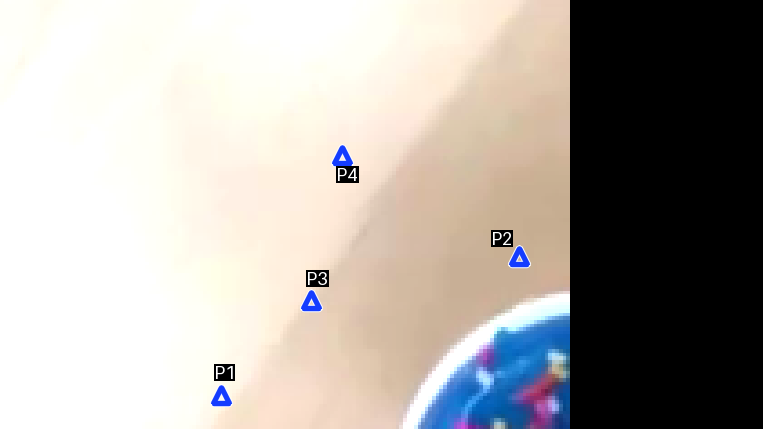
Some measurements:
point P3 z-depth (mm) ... 122
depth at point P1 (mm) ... 128
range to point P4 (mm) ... 117
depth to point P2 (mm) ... 115
